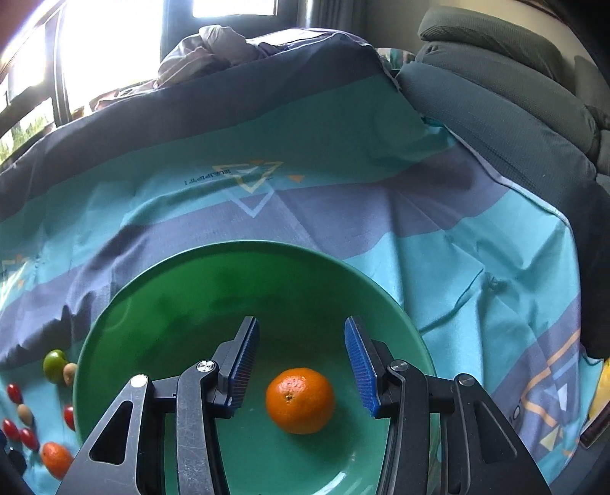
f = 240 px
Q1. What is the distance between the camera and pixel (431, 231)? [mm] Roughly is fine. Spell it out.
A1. Three hundred thirty-three millimetres.

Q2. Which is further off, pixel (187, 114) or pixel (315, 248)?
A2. Pixel (187, 114).

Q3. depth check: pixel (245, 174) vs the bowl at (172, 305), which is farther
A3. Pixel (245, 174).

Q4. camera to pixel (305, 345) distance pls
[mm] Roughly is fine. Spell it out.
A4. One hundred seventy-six millimetres.

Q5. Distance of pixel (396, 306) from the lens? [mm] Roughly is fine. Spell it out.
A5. One hundred thirty millimetres.

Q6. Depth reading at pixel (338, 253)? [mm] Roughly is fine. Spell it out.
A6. Two hundred seventy-two millimetres.

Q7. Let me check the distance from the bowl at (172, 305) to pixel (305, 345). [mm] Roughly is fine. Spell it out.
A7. One hundred seven millimetres.

